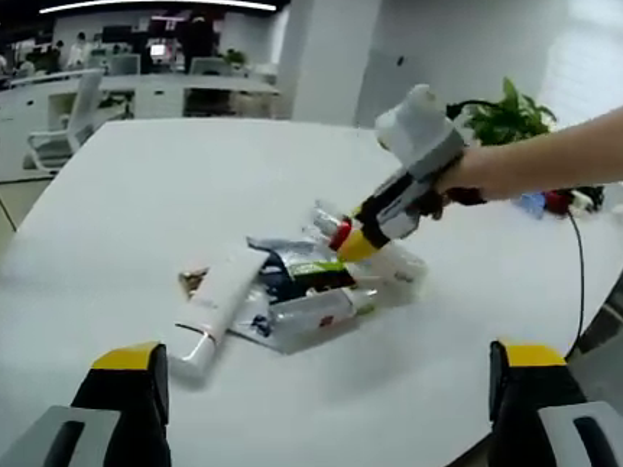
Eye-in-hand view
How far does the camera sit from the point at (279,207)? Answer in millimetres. 526mm
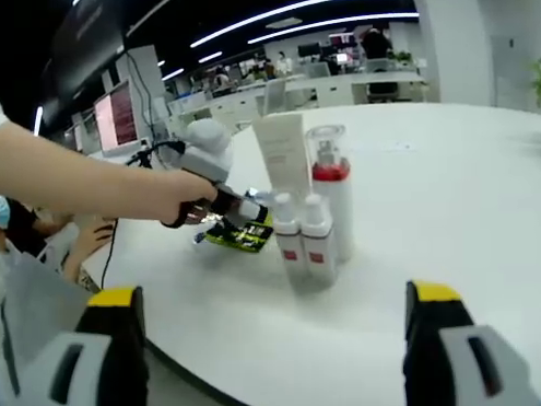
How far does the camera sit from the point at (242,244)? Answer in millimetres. 349mm
